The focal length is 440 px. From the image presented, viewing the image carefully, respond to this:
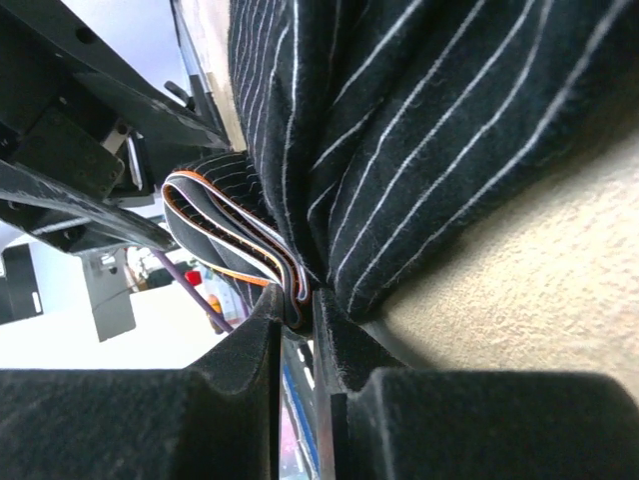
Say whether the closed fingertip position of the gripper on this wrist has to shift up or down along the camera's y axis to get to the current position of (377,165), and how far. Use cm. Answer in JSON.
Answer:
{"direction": "up", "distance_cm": 3.1}

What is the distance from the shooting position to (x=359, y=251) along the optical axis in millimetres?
91

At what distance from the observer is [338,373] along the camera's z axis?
0.243 ft

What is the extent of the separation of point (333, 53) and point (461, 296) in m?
0.047

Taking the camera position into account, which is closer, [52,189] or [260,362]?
[260,362]

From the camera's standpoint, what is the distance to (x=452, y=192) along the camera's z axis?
63 mm

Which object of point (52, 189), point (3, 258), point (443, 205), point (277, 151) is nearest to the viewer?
point (443, 205)

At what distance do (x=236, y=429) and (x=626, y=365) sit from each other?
0.043 m

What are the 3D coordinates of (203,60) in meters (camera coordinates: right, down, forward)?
(-0.114, -0.174, 0.420)

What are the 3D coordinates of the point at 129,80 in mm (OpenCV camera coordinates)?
(-90, -75, 203)

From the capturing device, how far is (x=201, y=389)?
0.109ft

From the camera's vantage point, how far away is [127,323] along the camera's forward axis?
130.9 cm

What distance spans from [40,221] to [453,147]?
221 mm

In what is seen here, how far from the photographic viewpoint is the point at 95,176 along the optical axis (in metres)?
0.237

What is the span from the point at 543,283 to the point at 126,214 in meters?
0.170

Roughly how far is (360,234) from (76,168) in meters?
0.202

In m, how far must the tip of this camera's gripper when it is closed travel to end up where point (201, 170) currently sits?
0.059

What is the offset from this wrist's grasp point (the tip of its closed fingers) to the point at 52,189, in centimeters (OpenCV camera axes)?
(-10.8, -3.9, 3.2)

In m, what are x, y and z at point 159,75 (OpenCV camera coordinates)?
(-0.257, -0.262, 0.686)

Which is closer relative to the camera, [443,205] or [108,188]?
[443,205]

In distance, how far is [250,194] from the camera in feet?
0.519

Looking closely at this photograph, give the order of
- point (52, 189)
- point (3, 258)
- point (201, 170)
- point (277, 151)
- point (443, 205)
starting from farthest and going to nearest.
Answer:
1. point (3, 258)
2. point (52, 189)
3. point (201, 170)
4. point (277, 151)
5. point (443, 205)

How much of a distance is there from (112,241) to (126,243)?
13 mm

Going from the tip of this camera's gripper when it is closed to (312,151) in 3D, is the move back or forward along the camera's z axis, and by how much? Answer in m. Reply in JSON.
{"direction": "back", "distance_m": 0.062}

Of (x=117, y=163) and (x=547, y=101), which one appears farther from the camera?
(x=117, y=163)

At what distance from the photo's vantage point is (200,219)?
159 millimetres

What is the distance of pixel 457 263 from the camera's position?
0.077 m
